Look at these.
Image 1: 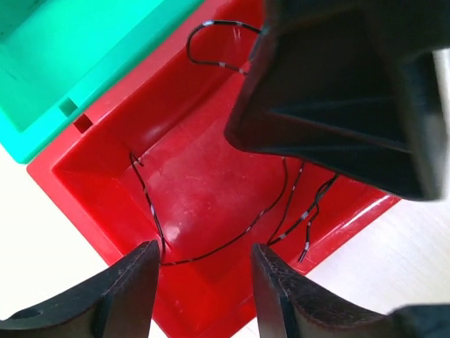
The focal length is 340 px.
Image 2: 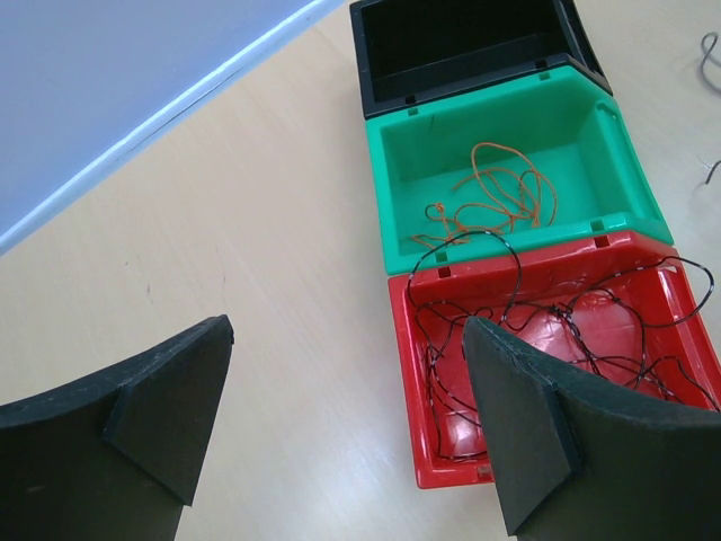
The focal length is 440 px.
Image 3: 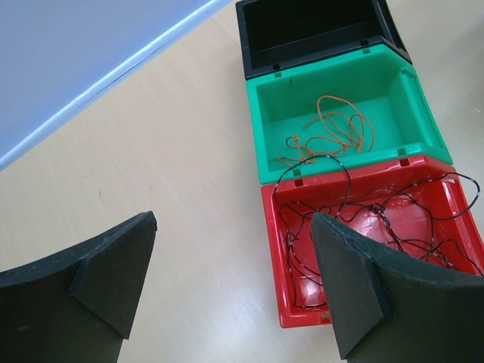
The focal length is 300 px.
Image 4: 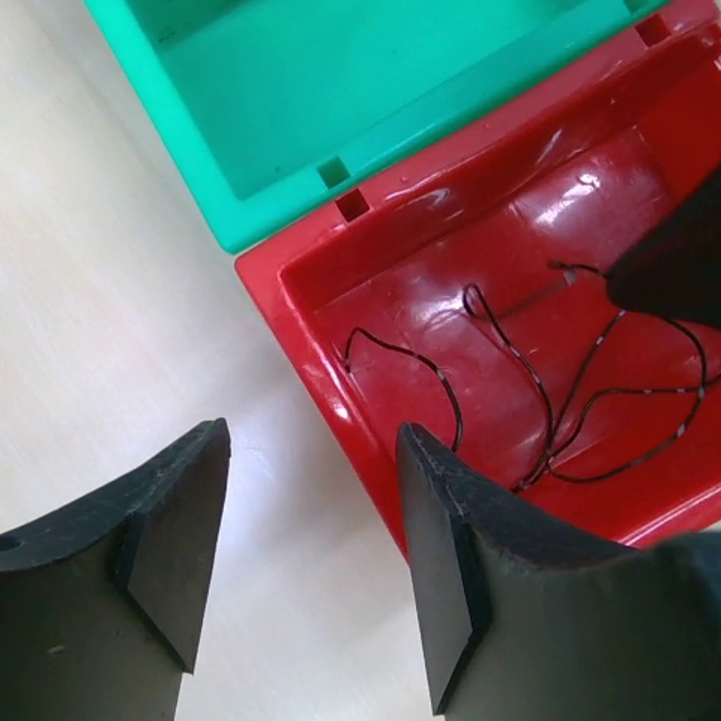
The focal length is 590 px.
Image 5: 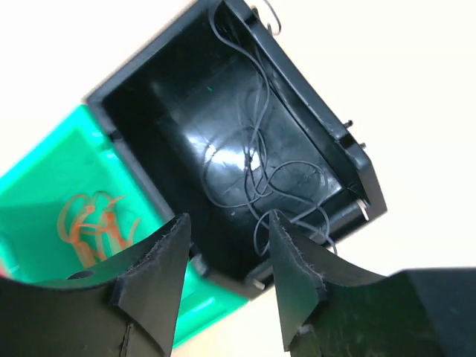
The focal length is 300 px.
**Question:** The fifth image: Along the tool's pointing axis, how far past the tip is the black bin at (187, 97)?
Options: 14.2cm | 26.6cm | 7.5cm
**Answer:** 14.2cm

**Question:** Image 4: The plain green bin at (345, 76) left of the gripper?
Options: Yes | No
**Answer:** No

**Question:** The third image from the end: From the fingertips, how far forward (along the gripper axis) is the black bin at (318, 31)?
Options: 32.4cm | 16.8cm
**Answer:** 32.4cm

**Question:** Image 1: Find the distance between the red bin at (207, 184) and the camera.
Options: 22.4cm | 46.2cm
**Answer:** 22.4cm

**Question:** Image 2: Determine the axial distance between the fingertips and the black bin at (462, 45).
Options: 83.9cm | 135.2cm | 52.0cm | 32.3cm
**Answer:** 32.3cm

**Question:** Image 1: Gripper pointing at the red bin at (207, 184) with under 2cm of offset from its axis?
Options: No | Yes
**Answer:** No

